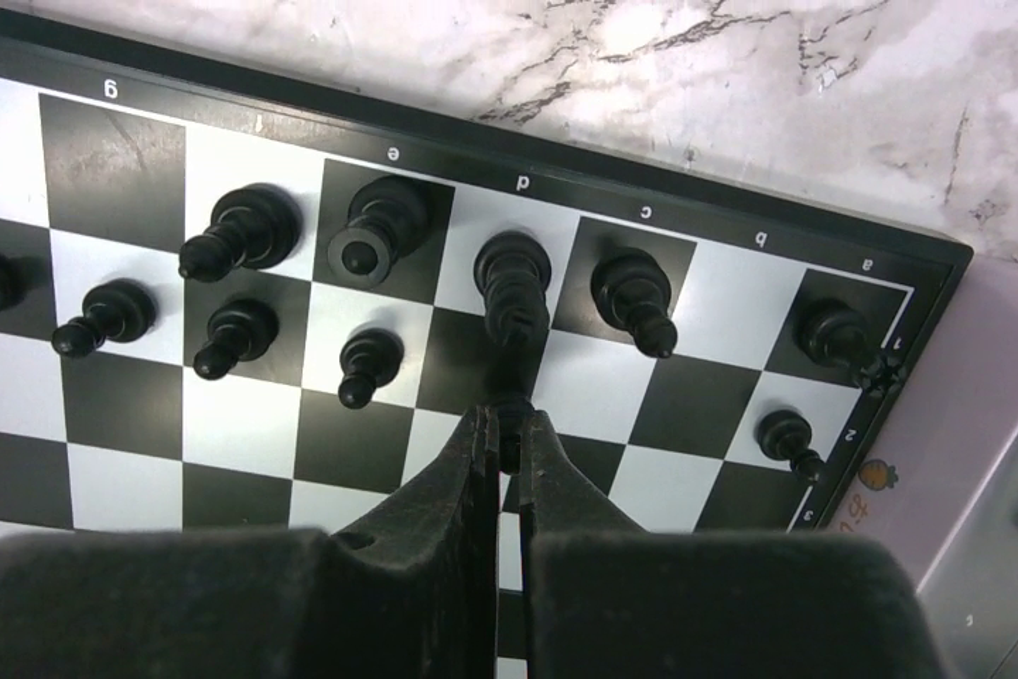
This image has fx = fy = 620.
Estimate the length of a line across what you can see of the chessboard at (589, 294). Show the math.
Actual size: about 24.7 cm
Endpoints: (19, 294), (949, 294)
Size in the image = 949 - 19 = 930 px
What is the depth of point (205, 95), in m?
0.138
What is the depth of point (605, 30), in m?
0.152
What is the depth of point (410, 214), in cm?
14.4
